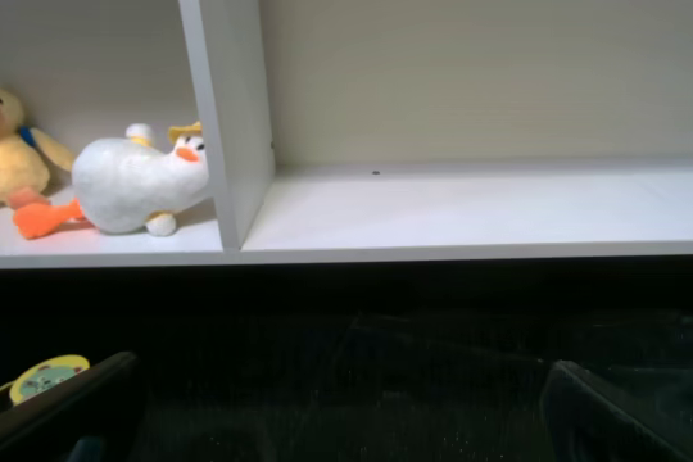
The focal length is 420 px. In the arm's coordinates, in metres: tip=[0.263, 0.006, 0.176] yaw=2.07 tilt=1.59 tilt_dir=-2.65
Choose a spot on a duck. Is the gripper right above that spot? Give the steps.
Duck: pixel (0, 146)
Spot straight below the gripper: below the picture
Error right in the picture ~ -0.322 m
Error up in the picture ~ 0.299 m
Picture right, in the arm's axes = (cos(yaw), sin(yaw)) = (cos(2.07), sin(2.07)) = (-0.479, 0.878)
Picture up, in the arm's axes = (-sin(yaw), cos(yaw)) = (-0.878, -0.479)
Move = error right * picture right + error up * picture up = -0.322 * (-0.479, 0.878) + 0.299 * (-0.878, -0.479) = (-0.108, -0.426) m
Goal = tip + move = (0.263, 0.006) + (-0.108, -0.426) = (0.155, -0.420) m
Distance to move = sqrt((-0.108)**2 + (-0.426)**2) = 0.439 m
Lined up (within 0.02 m)? 0.439 >= 0.02, so no
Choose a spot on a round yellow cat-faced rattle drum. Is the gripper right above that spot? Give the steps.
Round yellow cat-faced rattle drum: pixel (57, 370)
Spot straight below the gripper: below the picture
Error right in the picture ~ -0.234 m
Error up in the picture ~ 0.160 m
Picture right, in the arm's axes = (cos(yaw), sin(yaw)) = (cos(2.07), sin(2.07)) = (-0.479, 0.878)
Picture up, in the arm's axes = (-sin(yaw), cos(yaw)) = (-0.878, -0.479)
Move = error right * picture right + error up * picture up = -0.234 * (-0.479, 0.878) + 0.160 * (-0.878, -0.479) = (-0.028, -0.282) m
Goal = tip + move = (0.263, 0.006) + (-0.028, -0.282) = (0.235, -0.276) m
Distance to move = sqrt((-0.028)**2 + (-0.282)**2) = 0.283 m
Lined up (within 0.02 m)? 0.283 >= 0.02, so no
